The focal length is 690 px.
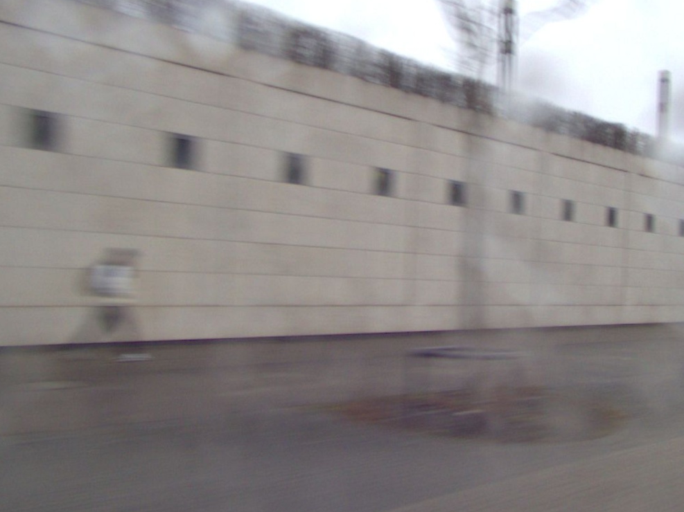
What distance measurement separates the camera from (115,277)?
10.3m

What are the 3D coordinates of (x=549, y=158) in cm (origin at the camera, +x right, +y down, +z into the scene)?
(586, -264, 1925)

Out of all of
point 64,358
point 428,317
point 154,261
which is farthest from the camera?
point 428,317

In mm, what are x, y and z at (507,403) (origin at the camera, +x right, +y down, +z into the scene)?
(1839, 1571, 7484)

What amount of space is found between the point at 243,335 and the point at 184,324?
1.22m

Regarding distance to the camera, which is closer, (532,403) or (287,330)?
(532,403)

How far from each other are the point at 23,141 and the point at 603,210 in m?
16.4

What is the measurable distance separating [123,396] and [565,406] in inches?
193

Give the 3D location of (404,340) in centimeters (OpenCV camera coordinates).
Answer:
(133, 173, 1453)

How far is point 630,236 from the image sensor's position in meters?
21.9

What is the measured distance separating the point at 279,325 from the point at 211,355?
290 centimetres

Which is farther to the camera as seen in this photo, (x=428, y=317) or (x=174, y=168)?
(x=428, y=317)

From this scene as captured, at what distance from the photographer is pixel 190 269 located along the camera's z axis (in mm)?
12726

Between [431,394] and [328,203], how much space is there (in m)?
7.16

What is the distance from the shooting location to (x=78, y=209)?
11.5 meters

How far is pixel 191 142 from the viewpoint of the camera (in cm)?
1280

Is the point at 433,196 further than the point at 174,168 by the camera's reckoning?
Yes

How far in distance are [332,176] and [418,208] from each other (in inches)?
99.1

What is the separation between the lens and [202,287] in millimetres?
12880

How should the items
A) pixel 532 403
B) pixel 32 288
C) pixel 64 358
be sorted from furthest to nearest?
pixel 32 288 → pixel 64 358 → pixel 532 403

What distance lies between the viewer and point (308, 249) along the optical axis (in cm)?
1432

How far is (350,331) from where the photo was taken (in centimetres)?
1499

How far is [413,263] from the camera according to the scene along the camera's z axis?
52.8 feet
